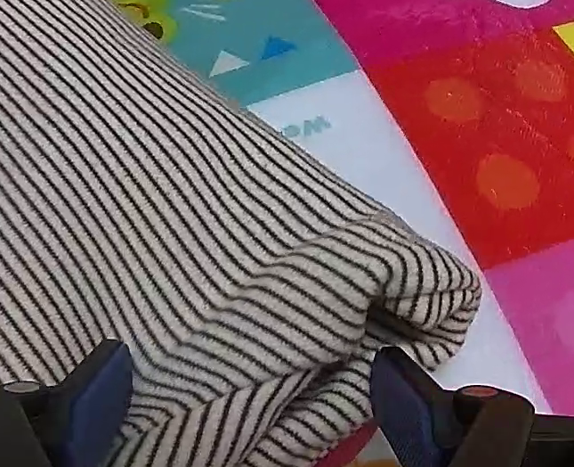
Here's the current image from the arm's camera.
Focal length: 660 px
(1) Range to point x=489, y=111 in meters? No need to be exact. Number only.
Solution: 0.25
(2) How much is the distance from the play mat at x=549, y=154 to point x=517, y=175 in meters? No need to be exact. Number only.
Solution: 0.02
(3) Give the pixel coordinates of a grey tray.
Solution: Not in frame.
